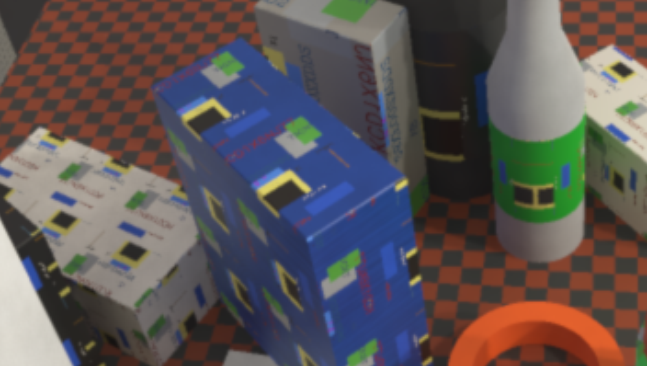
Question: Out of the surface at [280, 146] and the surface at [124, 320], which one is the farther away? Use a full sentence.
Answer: Looking at the surface at [280, 146] and the surface at [124, 320], the one further back is the surface at [124, 320].

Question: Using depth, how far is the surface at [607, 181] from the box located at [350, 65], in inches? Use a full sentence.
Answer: Measured point to point, the surface at [607, 181] and the box located at [350, 65] are 8.0 inches apart.

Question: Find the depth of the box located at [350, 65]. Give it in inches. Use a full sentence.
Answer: The distance between the lens and the box located at [350, 65] is 28.8 inches.

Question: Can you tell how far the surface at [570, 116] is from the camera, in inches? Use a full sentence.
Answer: The depth of the surface at [570, 116] is 27.8 inches.

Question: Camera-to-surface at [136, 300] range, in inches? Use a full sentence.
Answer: From the lens, the surface at [136, 300] is about 29.2 inches away.

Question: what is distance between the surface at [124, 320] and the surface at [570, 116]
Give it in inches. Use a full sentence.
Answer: Going straight from the surface at [124, 320] to the surface at [570, 116] covers 12.1 inches.

